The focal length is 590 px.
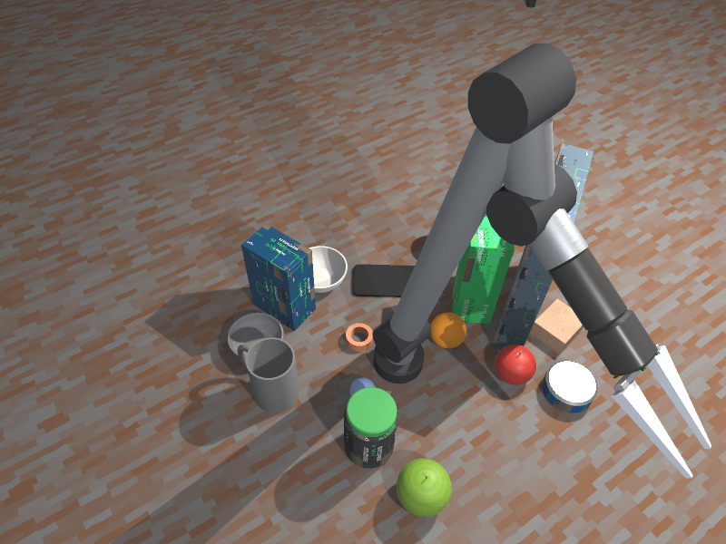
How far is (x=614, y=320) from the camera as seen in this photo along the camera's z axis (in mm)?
605

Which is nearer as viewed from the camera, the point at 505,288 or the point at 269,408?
the point at 269,408

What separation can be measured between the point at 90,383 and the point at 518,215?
77.5 centimetres

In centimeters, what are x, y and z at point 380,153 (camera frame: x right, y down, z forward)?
(4.2, -28.0, 139.7)

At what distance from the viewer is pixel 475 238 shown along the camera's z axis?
3.106ft

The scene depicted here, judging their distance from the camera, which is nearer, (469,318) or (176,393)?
(176,393)

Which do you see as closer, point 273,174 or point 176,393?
point 176,393

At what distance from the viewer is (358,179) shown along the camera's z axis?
1.337m

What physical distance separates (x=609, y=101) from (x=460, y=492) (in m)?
1.137

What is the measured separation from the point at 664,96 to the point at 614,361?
4.055ft

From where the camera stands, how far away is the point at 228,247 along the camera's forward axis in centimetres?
120.0

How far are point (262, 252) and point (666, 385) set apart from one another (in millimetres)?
614

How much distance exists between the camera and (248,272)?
1.033 meters

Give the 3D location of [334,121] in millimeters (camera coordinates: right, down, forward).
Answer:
(-71, -374, 1470)

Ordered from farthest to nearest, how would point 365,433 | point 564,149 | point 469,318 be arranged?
point 469,318 → point 564,149 → point 365,433

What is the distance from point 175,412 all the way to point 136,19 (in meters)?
1.317

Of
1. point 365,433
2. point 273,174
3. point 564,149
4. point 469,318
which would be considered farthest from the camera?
point 273,174

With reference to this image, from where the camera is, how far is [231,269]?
116.4 centimetres

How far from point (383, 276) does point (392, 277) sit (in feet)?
0.058

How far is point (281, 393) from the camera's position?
0.929 meters

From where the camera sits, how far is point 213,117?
4.826ft

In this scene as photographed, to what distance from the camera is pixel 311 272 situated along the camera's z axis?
3.338 ft

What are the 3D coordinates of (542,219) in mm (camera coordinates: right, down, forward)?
(182, -53, 600)
